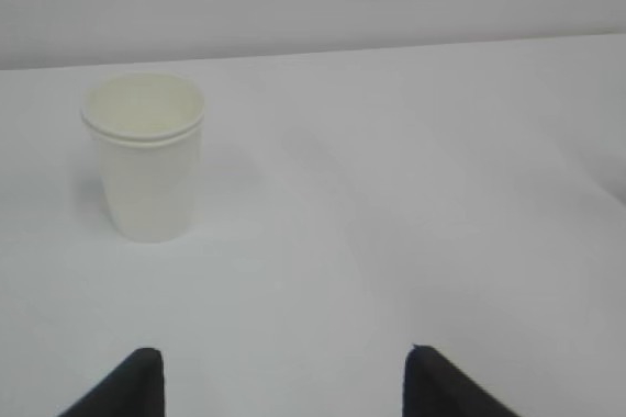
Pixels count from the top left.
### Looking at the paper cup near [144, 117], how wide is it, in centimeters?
Roughly 5.5 centimeters.

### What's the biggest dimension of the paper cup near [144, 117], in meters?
Roughly 0.100 meters.

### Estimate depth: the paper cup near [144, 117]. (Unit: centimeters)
Roughly 33.8 centimeters.

